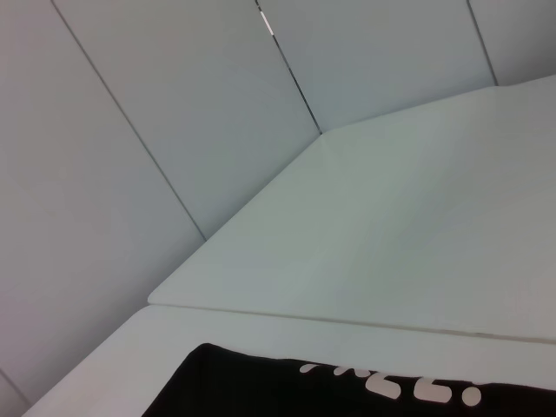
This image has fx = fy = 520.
If you measured straight from point (50, 199) to point (300, 66) with a ruler, what would you get?
58.4 centimetres.

From this vantage point, how far off is point (110, 192)?
89.2 centimetres.

What depth would a depth sensor at the camera report for point (70, 72)?
85.1 centimetres.

How far into the scene is point (86, 130), counting from the camera?
86.6 centimetres.

